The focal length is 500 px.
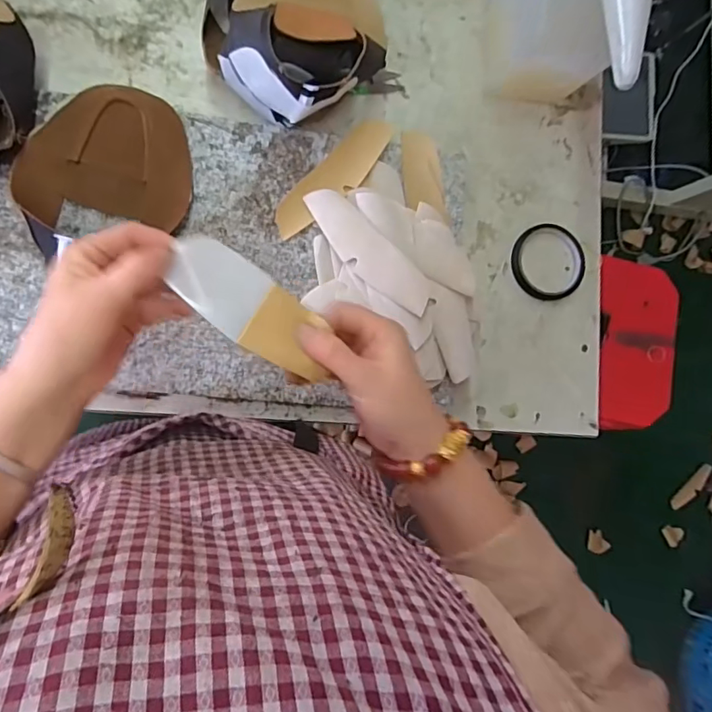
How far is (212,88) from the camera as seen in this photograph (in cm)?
53.6

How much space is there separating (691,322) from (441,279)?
141.2 cm

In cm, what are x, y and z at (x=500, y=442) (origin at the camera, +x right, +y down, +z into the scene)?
(36.1, 21.8, 139.0)

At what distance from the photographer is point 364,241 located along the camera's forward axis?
0.530 metres

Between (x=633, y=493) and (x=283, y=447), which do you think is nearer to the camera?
(x=283, y=447)

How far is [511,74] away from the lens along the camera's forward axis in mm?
576

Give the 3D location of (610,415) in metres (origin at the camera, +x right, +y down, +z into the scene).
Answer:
(0.441, 0.100, 0.974)

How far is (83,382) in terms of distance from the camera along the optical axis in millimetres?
279

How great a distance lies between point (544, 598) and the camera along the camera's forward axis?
0.337 meters

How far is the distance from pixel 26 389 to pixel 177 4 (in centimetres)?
49.9

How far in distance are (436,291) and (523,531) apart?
26.4cm

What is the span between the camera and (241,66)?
471 millimetres

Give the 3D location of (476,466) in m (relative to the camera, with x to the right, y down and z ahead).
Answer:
(0.075, 0.071, 0.348)

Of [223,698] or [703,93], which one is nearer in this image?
[223,698]

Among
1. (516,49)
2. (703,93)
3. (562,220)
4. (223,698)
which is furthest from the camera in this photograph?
(703,93)

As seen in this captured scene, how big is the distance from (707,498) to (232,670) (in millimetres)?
1761

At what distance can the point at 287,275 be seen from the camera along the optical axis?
53.3 cm

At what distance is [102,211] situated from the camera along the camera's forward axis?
0.482 metres

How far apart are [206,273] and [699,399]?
168.6 cm

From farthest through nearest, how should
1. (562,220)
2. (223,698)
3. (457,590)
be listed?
(562,220), (457,590), (223,698)

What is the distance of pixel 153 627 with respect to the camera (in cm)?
16.3

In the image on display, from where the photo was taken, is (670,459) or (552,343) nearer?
(552,343)

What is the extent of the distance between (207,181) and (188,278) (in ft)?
0.838
